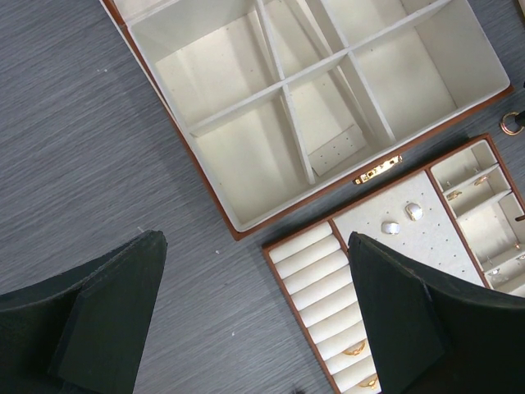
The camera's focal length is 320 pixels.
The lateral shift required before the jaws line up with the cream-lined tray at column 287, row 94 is 22 millimeters to the right.
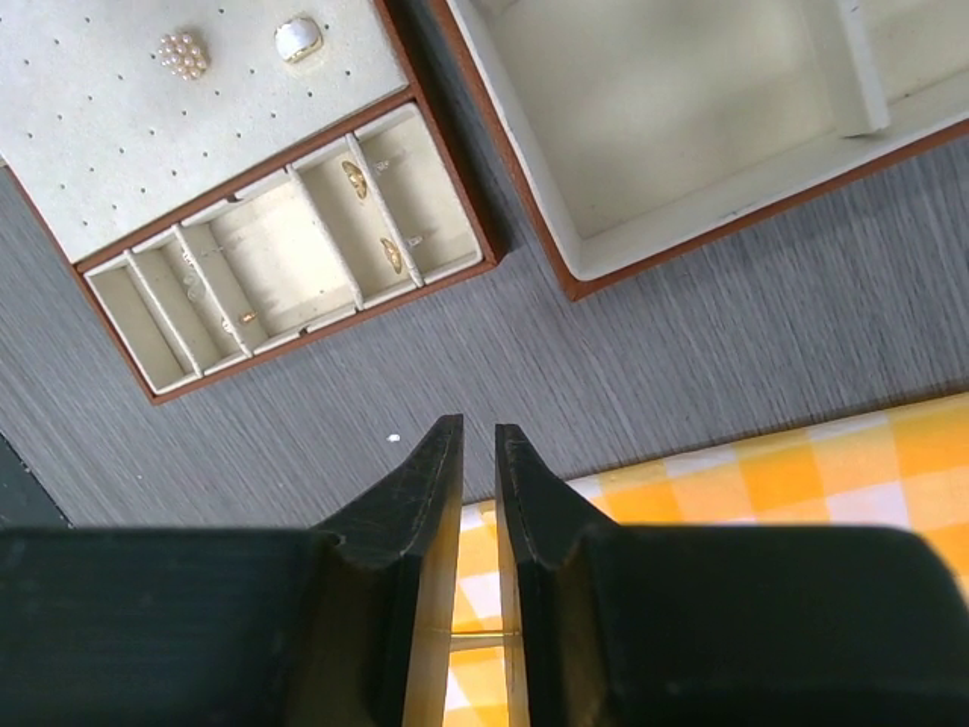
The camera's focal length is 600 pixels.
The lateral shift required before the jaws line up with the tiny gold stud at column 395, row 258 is 29 millimeters to the left.
